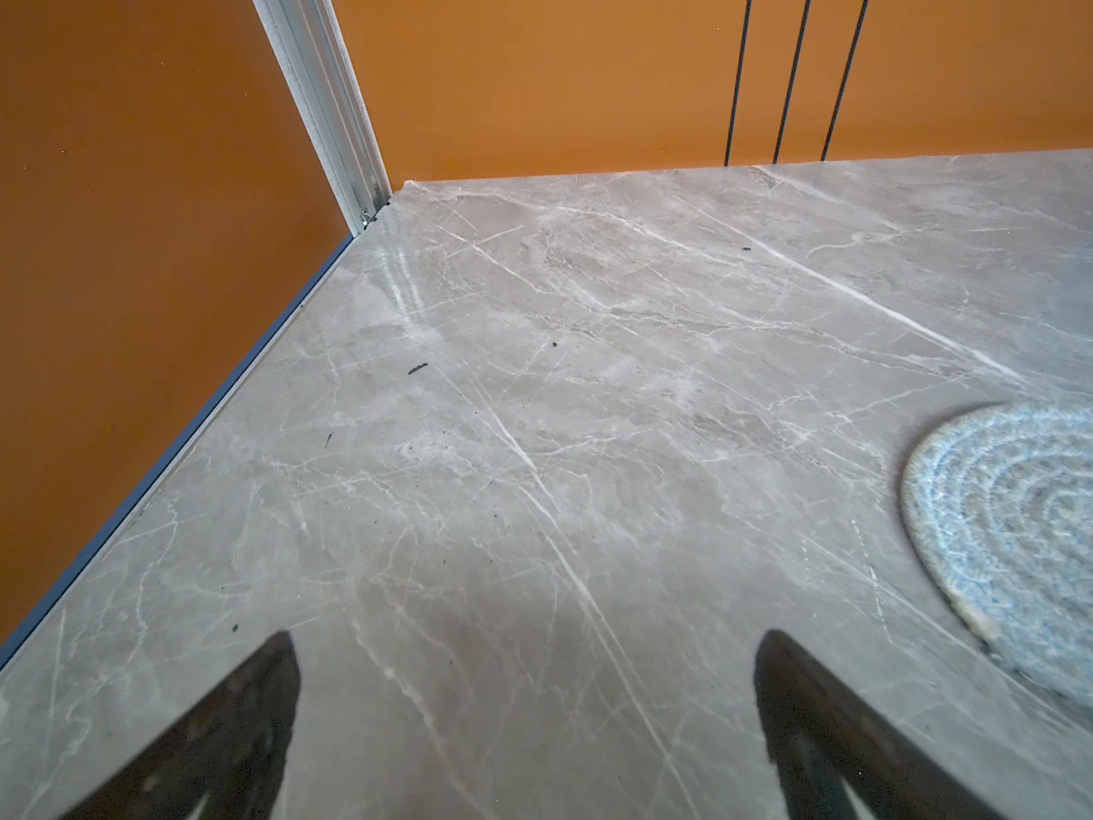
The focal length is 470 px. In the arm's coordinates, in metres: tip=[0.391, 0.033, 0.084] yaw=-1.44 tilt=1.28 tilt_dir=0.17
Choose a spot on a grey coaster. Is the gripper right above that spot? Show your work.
Grey coaster: at (1057, 505)
Spot straight below the gripper: (553, 750)
Offset right in the picture ~ 0.181 m
Offset up in the picture ~ 0.059 m
Picture right, in the arm's axes = (cos(yaw), sin(yaw)) = (cos(-1.44), sin(-1.44)) = (0.130, -0.991)
Picture up, in the arm's axes = (-sin(yaw), cos(yaw)) = (0.991, 0.130)
Move = offset right * picture right + offset up * picture up = 0.181 * (0.130, -0.991) + 0.059 * (0.991, 0.130) = (0.082, -0.172) m
New position = tip + move = (0.391, 0.033) + (0.082, -0.172) = (0.473, -0.139) m
Length of the move = sqrt(0.082**2 + (-0.172)**2) = 0.191 m
Lined up (within 0.02 m)? 0.191 >= 0.02, so no
